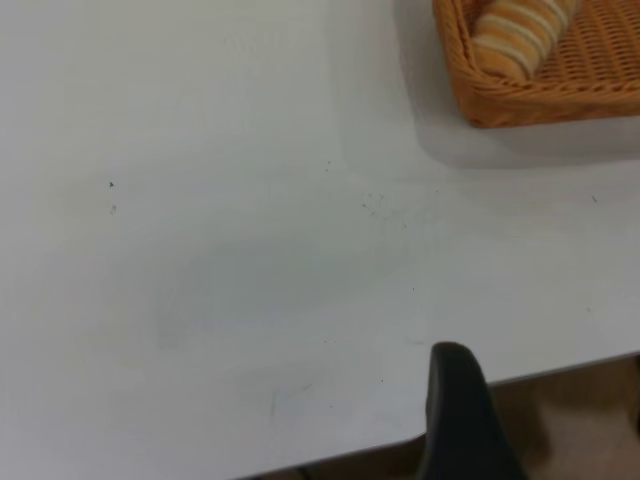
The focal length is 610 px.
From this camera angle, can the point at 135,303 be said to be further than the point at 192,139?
No

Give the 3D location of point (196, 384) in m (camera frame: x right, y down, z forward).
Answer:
(-0.088, 0.093, 0.417)

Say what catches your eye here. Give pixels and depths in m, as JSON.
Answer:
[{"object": "basket", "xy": [520, 101], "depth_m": 0.419}, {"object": "bread", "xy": [520, 36], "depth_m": 0.469}]

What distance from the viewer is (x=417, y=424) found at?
412mm

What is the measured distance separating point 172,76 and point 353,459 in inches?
13.25

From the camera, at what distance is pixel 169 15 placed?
53.9 centimetres

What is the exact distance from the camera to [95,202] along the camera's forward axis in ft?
1.532

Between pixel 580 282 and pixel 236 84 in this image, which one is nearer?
pixel 580 282

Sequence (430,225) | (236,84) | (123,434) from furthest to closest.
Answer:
(236,84) > (430,225) > (123,434)

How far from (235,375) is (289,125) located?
0.678 ft

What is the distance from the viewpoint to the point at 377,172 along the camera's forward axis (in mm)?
487

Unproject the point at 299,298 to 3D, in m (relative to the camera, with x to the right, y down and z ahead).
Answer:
(-0.020, 0.037, 0.443)

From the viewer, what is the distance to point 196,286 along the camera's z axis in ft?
1.457

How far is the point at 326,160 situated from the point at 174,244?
0.136 meters

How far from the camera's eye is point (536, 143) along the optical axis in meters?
0.502

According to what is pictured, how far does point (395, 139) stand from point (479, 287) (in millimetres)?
139

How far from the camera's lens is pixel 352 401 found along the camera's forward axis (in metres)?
0.416

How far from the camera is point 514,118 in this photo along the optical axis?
1.572 ft
